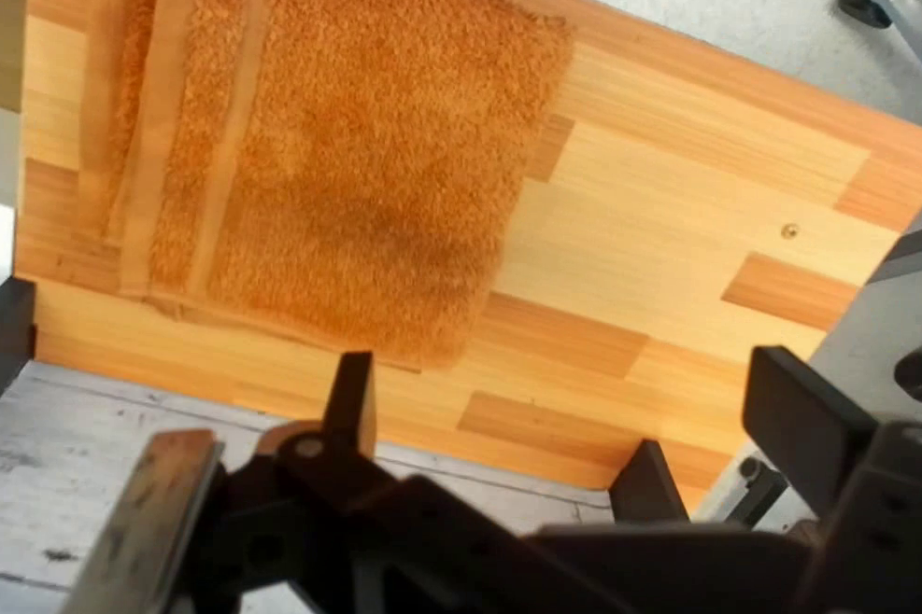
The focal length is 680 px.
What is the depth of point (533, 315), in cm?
34.1
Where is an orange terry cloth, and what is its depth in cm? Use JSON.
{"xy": [329, 208], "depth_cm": 31.0}
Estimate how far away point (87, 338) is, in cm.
34.0
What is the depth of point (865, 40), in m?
0.865
